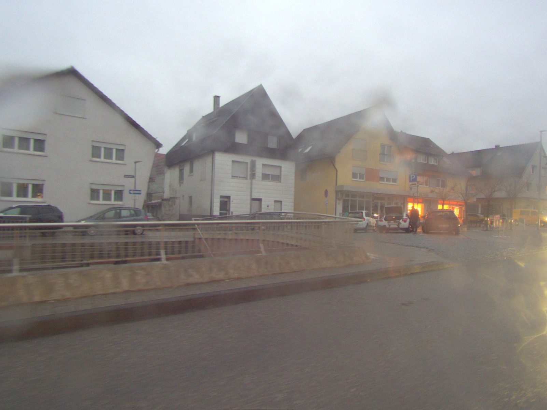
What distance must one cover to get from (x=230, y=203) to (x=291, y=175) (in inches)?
281

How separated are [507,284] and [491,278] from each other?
523 mm

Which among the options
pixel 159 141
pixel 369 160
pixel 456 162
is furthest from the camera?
pixel 456 162

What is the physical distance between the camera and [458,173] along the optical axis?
45940 millimetres

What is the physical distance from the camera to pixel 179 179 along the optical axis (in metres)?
35.5

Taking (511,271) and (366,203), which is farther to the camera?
(366,203)

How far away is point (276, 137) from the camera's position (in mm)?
32573

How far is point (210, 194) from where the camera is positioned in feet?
94.4

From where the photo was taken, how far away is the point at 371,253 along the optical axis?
898 centimetres

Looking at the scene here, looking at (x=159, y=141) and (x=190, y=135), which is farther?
(x=190, y=135)

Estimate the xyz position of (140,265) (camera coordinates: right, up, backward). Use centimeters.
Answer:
(-532, -233, -1324)

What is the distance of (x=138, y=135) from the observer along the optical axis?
24.0 metres

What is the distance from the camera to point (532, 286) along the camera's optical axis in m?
6.62

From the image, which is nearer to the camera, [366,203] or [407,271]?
[407,271]

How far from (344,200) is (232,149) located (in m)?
13.7

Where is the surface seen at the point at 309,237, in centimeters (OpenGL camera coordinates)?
(99, -87, -927)

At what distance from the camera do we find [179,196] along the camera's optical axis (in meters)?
35.3

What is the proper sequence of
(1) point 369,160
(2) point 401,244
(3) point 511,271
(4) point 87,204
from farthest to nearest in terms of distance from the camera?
(1) point 369,160 → (4) point 87,204 → (2) point 401,244 → (3) point 511,271

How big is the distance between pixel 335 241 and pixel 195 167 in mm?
25740

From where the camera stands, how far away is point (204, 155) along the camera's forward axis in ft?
98.7

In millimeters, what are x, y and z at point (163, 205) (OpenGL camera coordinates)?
(-11536, -78, -34754)

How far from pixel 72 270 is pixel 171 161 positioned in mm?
27452

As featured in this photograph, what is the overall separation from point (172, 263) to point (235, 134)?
18110 mm
